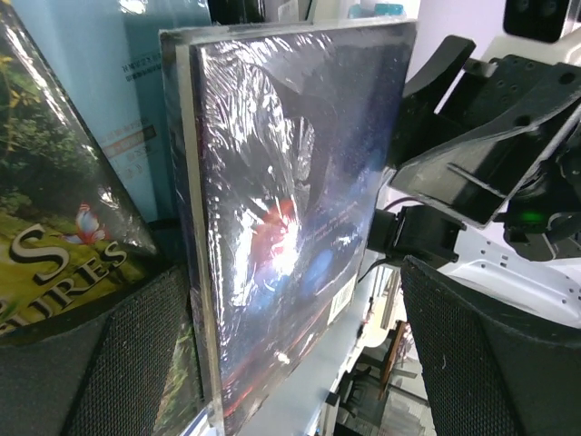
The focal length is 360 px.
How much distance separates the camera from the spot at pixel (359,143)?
19.4 cm or so.
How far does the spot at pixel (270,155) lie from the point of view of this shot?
Roughly 13.2 cm.
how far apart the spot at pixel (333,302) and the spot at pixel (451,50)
Best guess: 19.6 cm.
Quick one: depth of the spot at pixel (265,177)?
The camera is 13.5 cm from the spot at pixel (265,177).
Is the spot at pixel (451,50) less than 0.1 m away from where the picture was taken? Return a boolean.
false
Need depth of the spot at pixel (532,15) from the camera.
Looks like 22.8 cm.
